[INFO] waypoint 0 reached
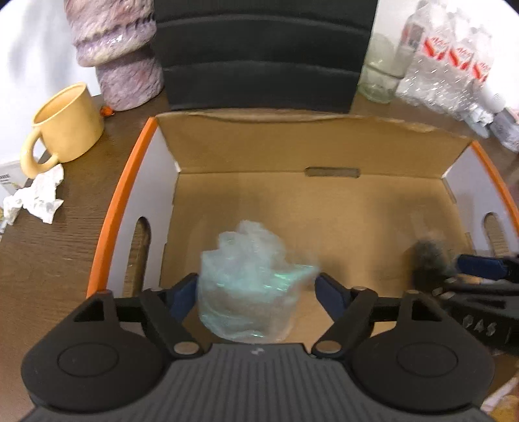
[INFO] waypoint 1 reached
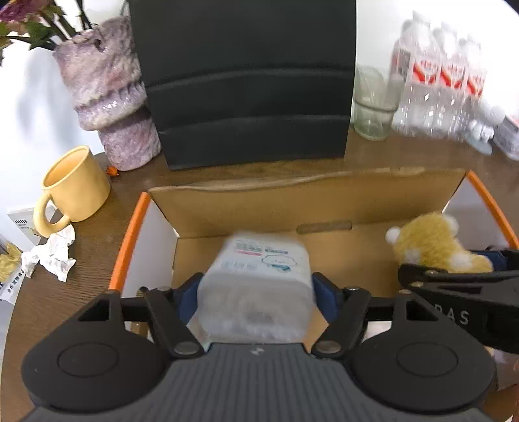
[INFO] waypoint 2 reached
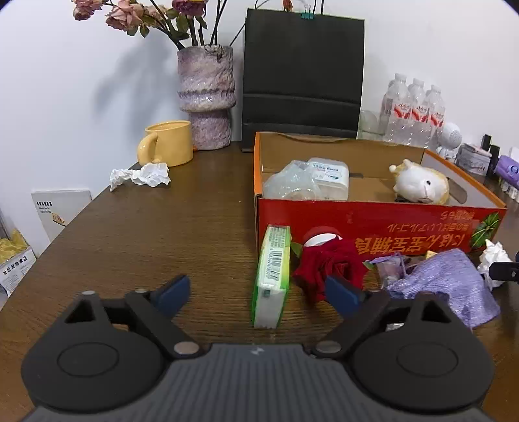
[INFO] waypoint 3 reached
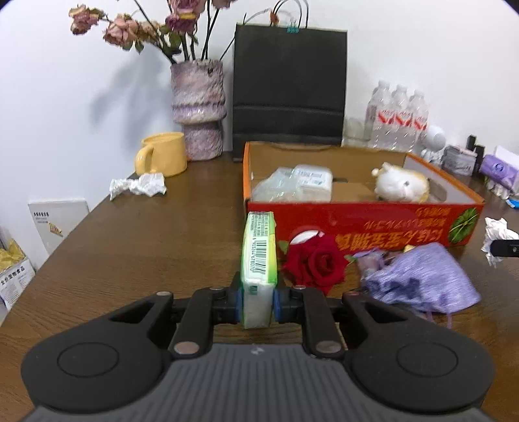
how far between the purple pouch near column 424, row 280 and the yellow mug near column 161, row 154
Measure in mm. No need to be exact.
About 464 millimeters
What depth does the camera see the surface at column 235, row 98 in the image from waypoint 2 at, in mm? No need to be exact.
About 495 millimeters
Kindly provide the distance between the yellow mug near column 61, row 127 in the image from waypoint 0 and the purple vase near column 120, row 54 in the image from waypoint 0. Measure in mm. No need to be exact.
About 118 millimeters
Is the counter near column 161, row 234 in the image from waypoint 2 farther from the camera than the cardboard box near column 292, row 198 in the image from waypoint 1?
Yes
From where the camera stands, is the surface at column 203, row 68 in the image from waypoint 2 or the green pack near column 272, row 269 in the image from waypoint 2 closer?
The green pack near column 272, row 269 in the image from waypoint 2
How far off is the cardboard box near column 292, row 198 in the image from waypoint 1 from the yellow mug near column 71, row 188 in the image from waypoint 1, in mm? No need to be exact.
About 280 millimeters
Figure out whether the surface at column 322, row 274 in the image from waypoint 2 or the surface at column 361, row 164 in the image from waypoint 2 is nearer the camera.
The surface at column 322, row 274 in the image from waypoint 2
